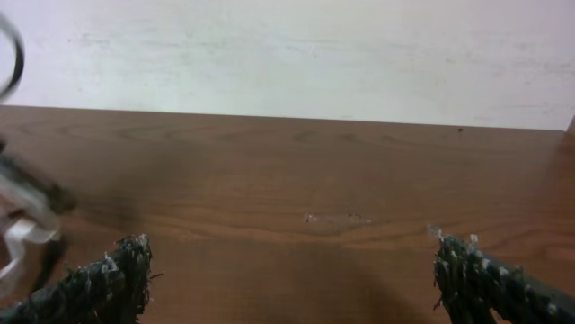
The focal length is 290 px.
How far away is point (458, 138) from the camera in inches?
22.19

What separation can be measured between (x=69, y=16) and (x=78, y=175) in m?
0.331

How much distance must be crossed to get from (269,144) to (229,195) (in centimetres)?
15.5

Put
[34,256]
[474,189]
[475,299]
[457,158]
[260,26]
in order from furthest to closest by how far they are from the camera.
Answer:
[260,26] → [457,158] → [474,189] → [34,256] → [475,299]

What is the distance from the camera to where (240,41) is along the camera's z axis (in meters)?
0.548

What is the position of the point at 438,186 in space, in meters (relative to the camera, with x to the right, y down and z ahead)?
(0.225, 0.038, 0.424)

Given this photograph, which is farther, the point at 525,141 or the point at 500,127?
the point at 500,127

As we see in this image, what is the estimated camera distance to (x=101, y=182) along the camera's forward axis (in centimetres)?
41.0

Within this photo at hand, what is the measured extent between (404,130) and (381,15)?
0.221 meters

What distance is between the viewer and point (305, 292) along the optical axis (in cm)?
27.3

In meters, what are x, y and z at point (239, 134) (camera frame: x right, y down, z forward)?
(-0.085, -0.049, 0.551)

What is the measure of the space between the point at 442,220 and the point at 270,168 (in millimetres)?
245

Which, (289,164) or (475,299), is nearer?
(475,299)

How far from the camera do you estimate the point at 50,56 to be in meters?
0.580

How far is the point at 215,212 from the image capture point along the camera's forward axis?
1.194ft

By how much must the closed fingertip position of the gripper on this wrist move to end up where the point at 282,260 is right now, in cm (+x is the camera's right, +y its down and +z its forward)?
(-0.2, 6.9, 20.9)

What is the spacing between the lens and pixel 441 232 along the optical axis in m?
0.344

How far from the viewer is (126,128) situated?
55.9 cm

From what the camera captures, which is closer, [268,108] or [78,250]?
[78,250]

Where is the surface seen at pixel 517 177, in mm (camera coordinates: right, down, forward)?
(363, 27, 451)

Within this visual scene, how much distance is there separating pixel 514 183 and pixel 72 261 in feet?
1.926

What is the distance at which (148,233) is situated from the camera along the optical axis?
32.9 centimetres

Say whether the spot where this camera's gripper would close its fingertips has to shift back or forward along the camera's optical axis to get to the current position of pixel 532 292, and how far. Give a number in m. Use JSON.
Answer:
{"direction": "back", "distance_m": 0.035}

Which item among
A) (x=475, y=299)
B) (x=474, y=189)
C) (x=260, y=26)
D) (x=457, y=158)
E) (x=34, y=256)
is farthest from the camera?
(x=260, y=26)

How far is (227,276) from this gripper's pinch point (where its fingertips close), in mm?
213

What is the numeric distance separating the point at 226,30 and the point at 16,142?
41.5 cm

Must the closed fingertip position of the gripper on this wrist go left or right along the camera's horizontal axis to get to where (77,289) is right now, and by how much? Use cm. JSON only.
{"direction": "left", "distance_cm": 4.7}
